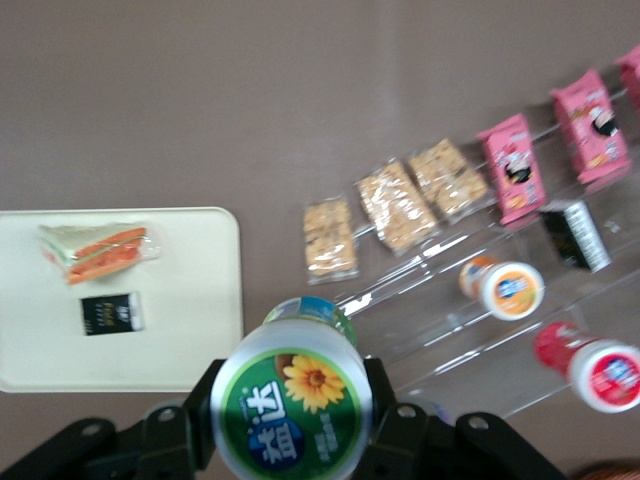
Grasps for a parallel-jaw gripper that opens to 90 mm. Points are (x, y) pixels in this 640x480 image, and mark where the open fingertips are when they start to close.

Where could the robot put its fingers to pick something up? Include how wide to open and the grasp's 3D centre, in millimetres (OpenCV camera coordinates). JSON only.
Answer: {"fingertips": [[299, 242], [362, 236]], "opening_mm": 83, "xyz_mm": [8, -2, 513]}

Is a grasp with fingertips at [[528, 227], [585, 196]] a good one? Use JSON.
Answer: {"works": true}

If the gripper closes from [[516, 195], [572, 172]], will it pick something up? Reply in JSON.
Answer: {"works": false, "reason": "misses"}

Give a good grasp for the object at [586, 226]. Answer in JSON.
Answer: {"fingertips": [[537, 240], [591, 215]]}

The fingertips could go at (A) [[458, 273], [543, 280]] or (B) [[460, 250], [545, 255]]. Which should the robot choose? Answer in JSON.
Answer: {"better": "A", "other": "slips"}

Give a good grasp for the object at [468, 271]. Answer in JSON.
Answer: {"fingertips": [[484, 320], [514, 252]]}

